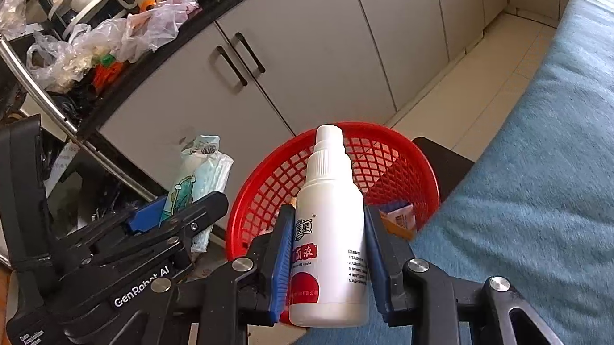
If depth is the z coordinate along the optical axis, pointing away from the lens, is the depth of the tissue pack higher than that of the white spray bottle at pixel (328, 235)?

yes

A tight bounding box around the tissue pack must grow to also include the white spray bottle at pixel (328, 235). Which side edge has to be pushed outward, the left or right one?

right

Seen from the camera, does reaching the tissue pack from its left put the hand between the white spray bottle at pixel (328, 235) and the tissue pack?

no

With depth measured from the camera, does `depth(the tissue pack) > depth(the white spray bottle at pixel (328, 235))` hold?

yes

